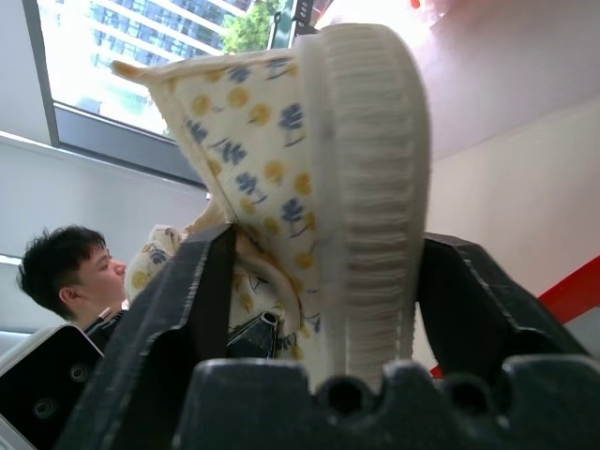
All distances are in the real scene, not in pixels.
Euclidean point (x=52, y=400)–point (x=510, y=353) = 15.6 centimeters
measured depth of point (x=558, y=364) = 5.9 centimeters
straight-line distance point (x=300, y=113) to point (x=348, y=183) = 2.3 centimeters
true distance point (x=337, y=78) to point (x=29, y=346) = 15.7 centimeters
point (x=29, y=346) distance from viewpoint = 14.7 centimeters
